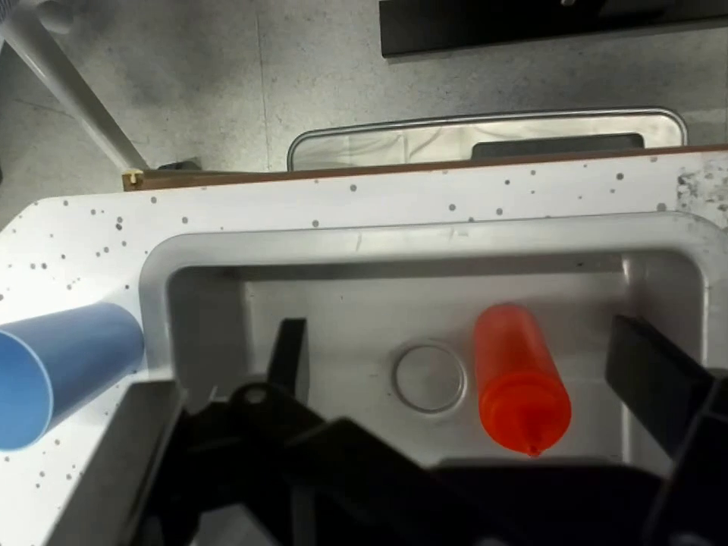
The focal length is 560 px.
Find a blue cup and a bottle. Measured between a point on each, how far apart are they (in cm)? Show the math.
Blue cup: at (3, 381), depth ~ 22.4 cm
Bottle: at (522, 395), depth ~ 18.4 cm
Difference across the image ~ 19.8 cm
Depth difference = 22.4 - 18.4 = 4.0 cm
Total distance = sqrt(difference across the image**2 + depth difference**2) = sqrt(19.8**2 + 4.0**2) = 20.2 cm
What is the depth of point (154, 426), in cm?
10.1
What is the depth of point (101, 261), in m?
0.257
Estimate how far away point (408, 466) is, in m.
0.087
